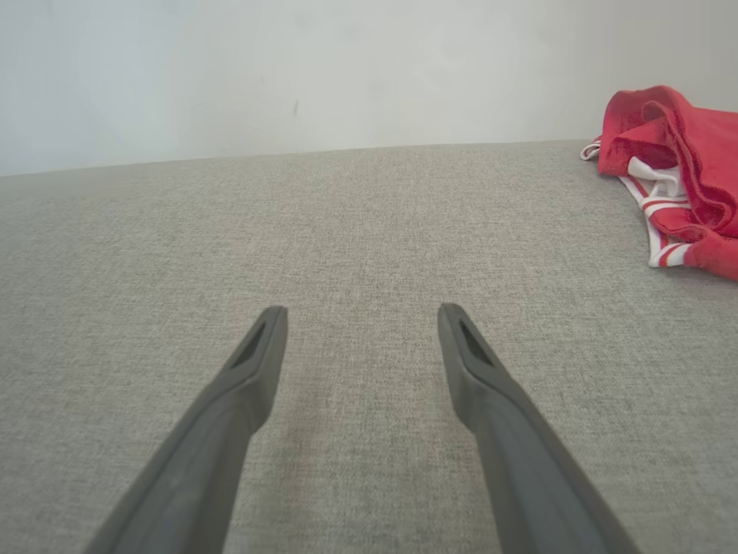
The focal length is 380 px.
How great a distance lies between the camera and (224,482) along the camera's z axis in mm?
65

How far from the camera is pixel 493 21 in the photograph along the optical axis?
41.4 cm

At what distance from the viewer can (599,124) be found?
0.458 m

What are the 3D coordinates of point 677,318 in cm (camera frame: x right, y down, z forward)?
(12.7, 1.7, 14.8)

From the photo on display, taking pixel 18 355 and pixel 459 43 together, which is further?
pixel 459 43

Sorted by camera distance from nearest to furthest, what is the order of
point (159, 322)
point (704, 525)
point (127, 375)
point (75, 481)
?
point (704, 525) < point (75, 481) < point (127, 375) < point (159, 322)

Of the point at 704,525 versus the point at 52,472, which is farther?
the point at 52,472

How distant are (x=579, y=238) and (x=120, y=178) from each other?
341 millimetres

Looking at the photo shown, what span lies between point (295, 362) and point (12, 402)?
111 millimetres

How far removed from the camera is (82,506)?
11.0cm

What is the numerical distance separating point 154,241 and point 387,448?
0.183m

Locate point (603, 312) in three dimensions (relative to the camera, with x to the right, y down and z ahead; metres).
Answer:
(0.098, 0.014, 0.153)

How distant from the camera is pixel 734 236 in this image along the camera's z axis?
0.162 metres

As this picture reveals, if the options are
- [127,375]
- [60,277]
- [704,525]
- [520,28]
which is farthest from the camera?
[520,28]

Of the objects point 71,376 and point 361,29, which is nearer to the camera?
point 71,376

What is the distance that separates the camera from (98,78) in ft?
1.558

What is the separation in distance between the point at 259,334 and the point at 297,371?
49mm

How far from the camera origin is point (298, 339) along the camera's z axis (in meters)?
0.153

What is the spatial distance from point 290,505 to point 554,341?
4.36 inches

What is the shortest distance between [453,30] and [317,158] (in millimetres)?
237

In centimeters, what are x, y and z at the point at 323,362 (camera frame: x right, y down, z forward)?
(-1.8, 3.3, 14.3)

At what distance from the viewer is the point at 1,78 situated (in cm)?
48.1

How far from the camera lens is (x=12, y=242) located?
23.6 cm
